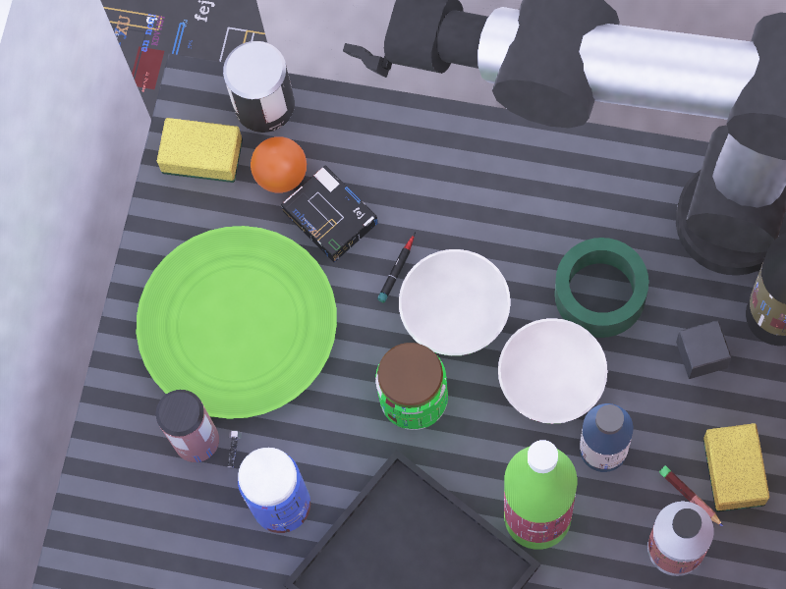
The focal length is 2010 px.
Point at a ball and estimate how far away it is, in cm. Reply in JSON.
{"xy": [278, 164], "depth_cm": 235.4}
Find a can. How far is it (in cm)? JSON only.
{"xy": [258, 86], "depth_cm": 233.6}
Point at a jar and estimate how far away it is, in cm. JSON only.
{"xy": [412, 386], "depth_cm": 222.1}
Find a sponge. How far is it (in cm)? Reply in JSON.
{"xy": [199, 149], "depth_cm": 239.3}
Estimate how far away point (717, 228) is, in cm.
224.9
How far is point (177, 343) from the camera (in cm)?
235.4
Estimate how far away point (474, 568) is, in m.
2.257
